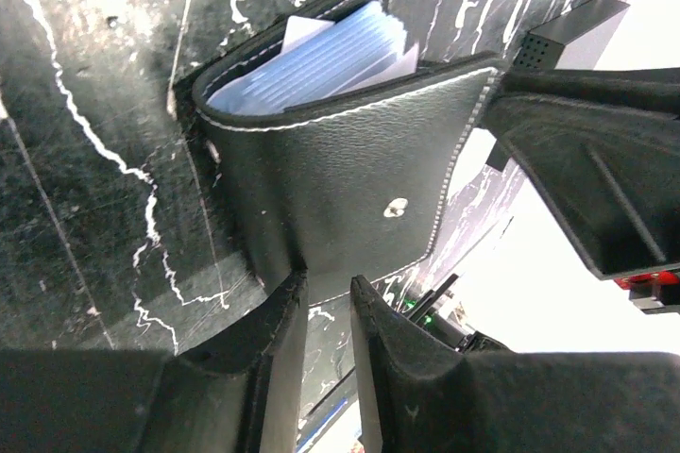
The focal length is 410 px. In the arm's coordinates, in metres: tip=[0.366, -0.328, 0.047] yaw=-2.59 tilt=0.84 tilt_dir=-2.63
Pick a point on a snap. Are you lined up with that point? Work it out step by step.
Snap: at (396, 207)
Where the gripper would land if it went straight down: (318, 272)
Gap right in the picture ≈ 0.025 m
Gap up in the picture ≈ 0.024 m
Picture right, in the arm's axes = (cos(yaw), sin(yaw)) = (cos(-2.59), sin(-2.59)) = (-0.852, -0.524)
Picture up, in the arm's axes = (-sin(yaw), cos(yaw)) = (0.524, -0.852)
Move = gap right * picture right + gap up * picture up = 0.025 * (-0.852, -0.524) + 0.024 * (0.524, -0.852) = (-0.009, -0.034) m
New position = tip + move = (0.366, -0.328) + (-0.009, -0.034) = (0.357, -0.362) m
Length of the move = sqrt((-0.009)^2 + (-0.034)^2) = 0.035 m
Lined up (within 0.02 m)? 0.035 >= 0.02, so no
